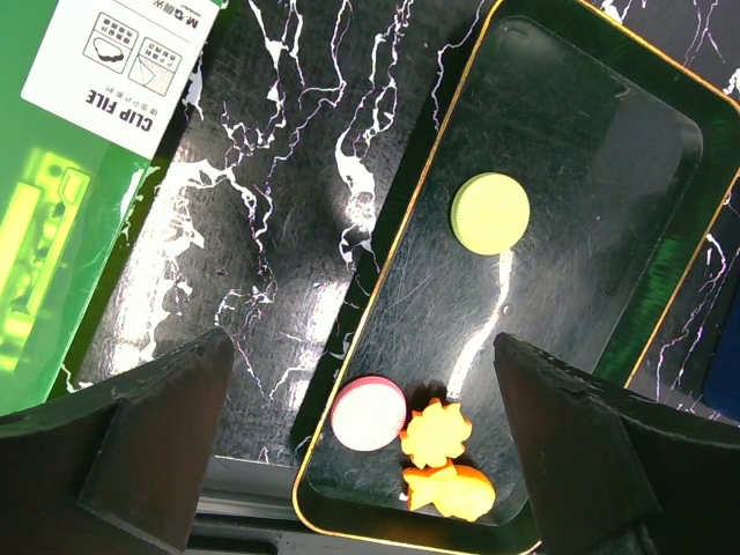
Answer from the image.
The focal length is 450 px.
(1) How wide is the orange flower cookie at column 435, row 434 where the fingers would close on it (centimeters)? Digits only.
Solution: 3.9
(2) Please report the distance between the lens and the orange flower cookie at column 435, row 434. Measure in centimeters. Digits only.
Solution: 26.5
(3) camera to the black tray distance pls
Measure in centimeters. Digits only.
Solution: 26.4
